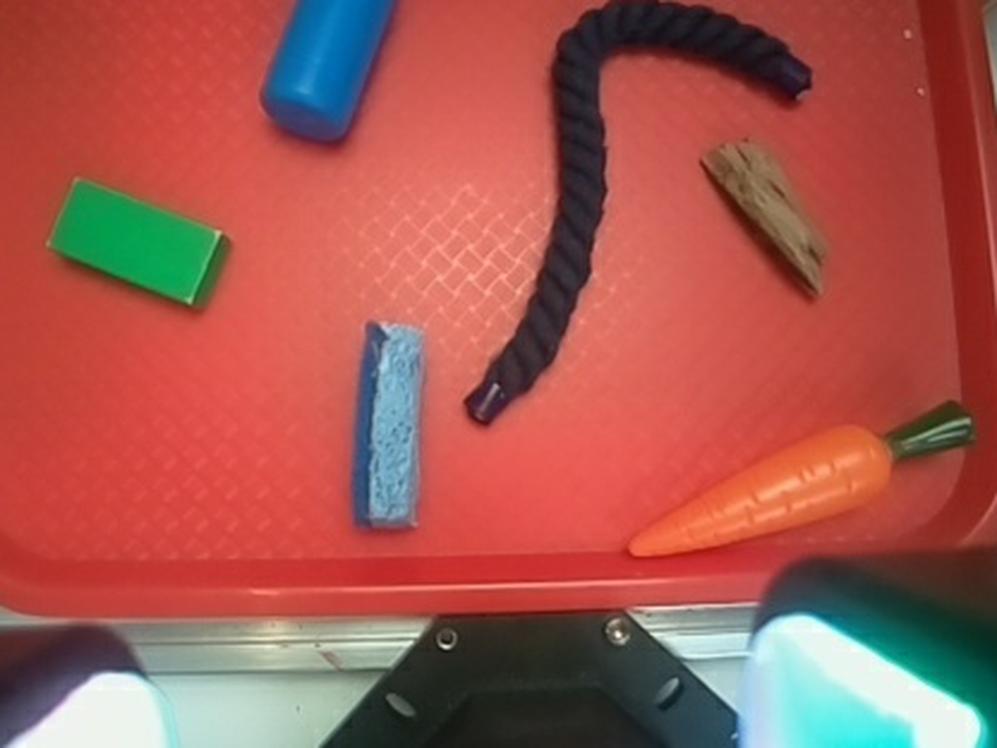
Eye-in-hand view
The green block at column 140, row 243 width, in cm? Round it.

3 centimetres

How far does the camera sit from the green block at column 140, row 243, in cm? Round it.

29 centimetres

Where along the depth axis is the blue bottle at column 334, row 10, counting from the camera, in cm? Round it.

28 centimetres

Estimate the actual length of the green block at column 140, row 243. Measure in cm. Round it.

6 centimetres

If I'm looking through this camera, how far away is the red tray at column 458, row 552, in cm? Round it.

29 centimetres

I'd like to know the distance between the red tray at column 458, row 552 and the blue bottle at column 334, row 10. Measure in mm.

200 millimetres

